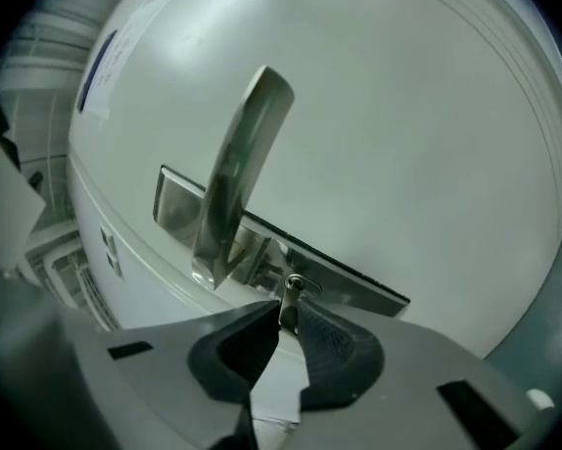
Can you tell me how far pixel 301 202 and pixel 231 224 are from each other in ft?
0.22

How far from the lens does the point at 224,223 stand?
0.226 feet

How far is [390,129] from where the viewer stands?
8.8 cm

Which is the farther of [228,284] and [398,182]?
[228,284]

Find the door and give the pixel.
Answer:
(413, 127)

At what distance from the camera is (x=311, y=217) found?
123mm

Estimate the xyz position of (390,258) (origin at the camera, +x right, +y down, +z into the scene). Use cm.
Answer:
(10.2, 3.1, 11.7)

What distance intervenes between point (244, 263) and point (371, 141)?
6.05 inches

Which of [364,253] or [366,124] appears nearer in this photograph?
[366,124]

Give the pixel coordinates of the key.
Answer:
[293,292]

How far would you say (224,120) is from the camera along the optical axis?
0.11m

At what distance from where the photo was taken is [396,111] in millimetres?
81

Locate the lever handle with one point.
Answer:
(242, 171)

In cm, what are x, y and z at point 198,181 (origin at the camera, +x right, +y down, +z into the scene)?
(-8.2, -4.3, 13.4)

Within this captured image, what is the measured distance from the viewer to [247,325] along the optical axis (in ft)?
0.22

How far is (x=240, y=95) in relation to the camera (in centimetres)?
10.1

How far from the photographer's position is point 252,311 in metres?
0.08

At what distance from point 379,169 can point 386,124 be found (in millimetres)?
38

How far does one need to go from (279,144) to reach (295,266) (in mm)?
106

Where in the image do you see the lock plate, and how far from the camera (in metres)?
[369, 286], 0.126 metres

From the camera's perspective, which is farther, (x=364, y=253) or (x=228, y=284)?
(x=228, y=284)
